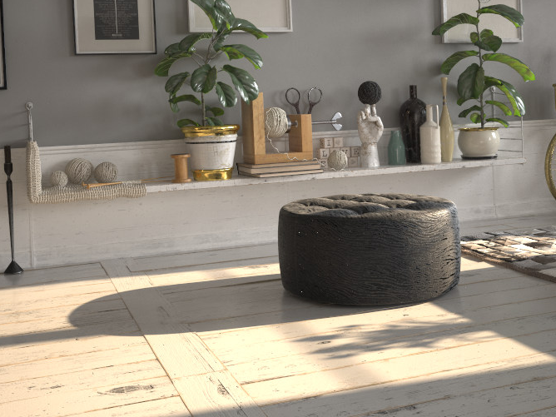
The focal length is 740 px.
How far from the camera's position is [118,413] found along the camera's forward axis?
190 cm

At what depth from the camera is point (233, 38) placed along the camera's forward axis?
3.94 metres

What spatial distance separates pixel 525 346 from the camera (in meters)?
2.25

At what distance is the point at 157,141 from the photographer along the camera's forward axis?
12.6ft

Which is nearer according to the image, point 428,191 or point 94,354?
point 94,354

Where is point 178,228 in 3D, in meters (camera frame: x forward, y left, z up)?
(3.97, 0.53, -0.10)

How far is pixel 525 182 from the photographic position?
470cm

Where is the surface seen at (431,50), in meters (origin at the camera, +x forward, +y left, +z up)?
(4.36, -0.93, 0.95)

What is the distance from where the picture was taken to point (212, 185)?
12.1 feet

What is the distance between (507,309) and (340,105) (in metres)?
1.88

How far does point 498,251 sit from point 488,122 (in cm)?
127

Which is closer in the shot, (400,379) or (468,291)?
(400,379)

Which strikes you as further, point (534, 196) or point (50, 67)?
point (534, 196)

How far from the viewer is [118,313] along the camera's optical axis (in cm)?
282

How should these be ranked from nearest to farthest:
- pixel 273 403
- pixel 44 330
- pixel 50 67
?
pixel 273 403 → pixel 44 330 → pixel 50 67

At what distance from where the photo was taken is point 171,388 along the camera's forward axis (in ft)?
6.72

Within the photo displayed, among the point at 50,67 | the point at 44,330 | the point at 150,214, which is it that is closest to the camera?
the point at 44,330

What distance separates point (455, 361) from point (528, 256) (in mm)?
1370

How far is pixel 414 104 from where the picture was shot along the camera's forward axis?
418 cm

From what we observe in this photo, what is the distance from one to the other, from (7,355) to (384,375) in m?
1.18

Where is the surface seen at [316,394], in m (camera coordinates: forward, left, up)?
(1.96, -0.10, -0.47)

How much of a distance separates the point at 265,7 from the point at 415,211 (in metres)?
1.76

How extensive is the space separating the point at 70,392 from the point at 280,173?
6.36 ft
